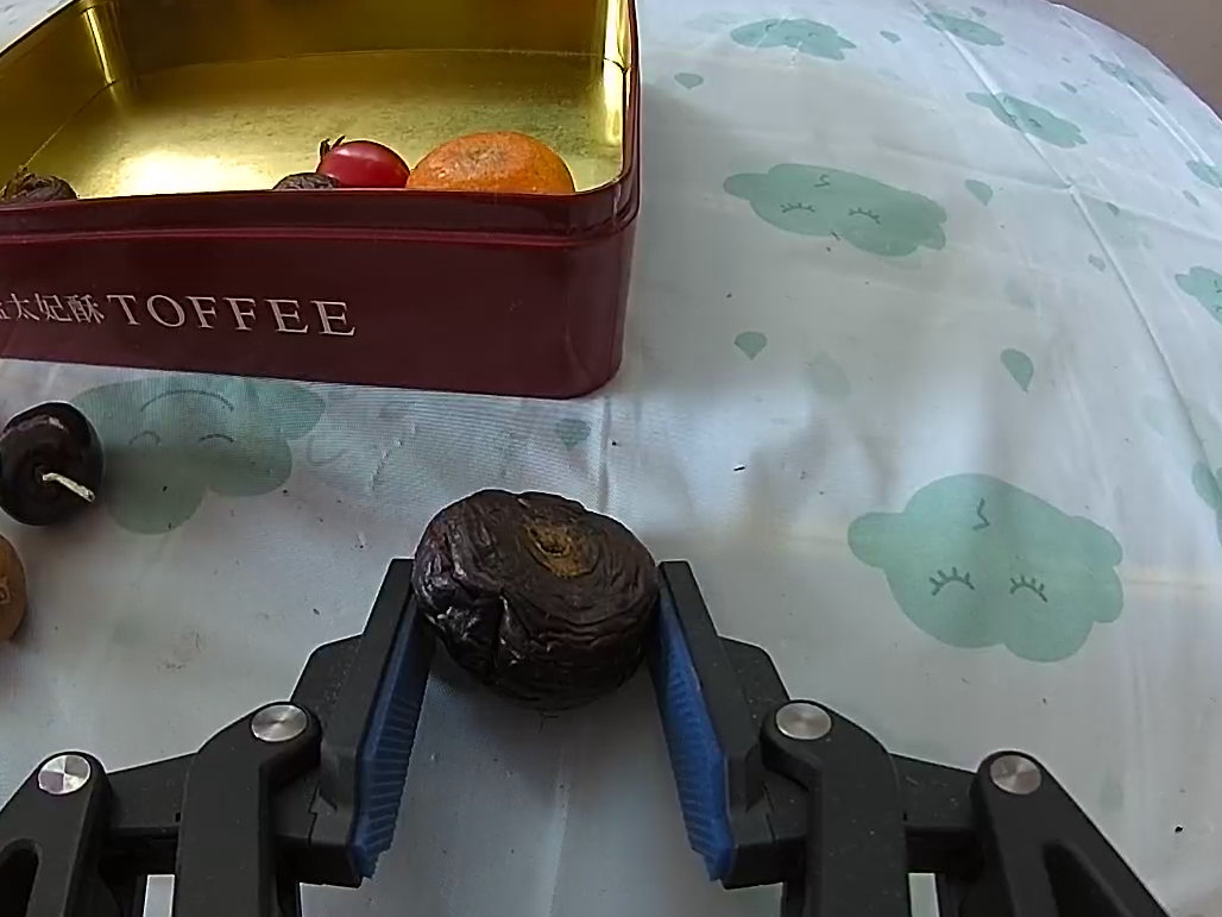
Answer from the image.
Judging by the image, how wide do you think the wrinkled dark brown fruit is (cm)? About 3.7 cm.
please estimate depth for the tin
(Unit: cm) About 13.8 cm.
Range to the wrinkled dark brown fruit (cm)? About 10.2 cm.
